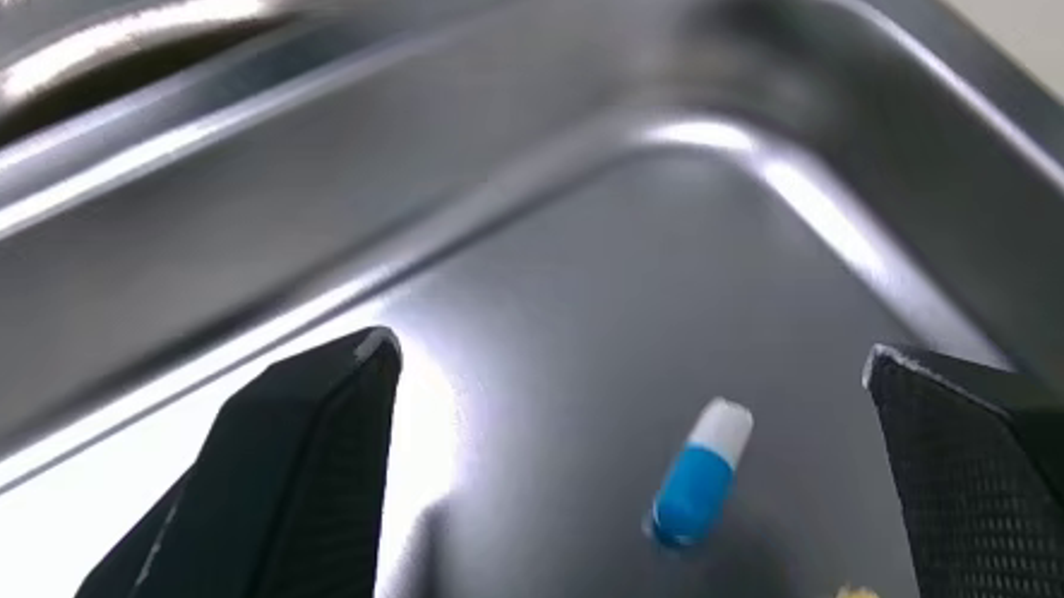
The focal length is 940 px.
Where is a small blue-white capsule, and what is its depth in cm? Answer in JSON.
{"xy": [695, 491], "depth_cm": 12.1}
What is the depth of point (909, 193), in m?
0.142
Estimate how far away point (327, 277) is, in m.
0.135
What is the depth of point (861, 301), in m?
0.145
